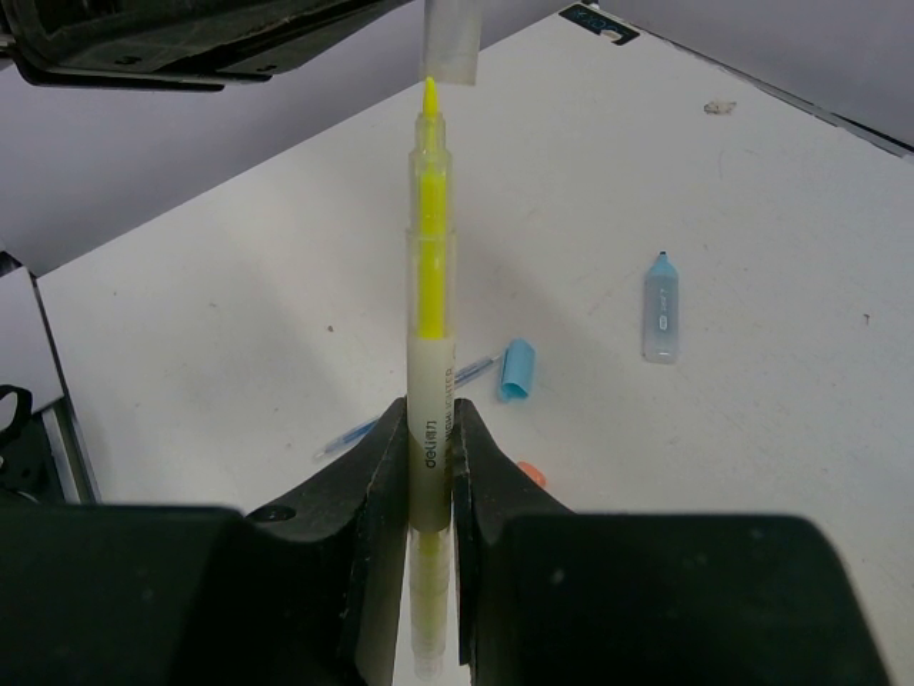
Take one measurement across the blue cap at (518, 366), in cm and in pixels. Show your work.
Real size ≈ 4.4 cm
Edge pixels: (512, 399), (523, 340)
Apparent size = √((523 − 512)² + (399 − 340)²) = 60 px
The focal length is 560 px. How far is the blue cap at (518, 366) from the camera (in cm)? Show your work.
Distance = focal length × real size ÷ apparent size = 560 × 4.4 ÷ 60 = 41.1 cm
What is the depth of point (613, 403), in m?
0.394
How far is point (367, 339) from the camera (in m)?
0.453
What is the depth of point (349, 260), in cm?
50.3
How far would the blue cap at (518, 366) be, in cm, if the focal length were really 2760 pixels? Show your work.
Distance = focal length × real size ÷ apparent size = 2760 × 4.4 ÷ 60 = 202.4 cm
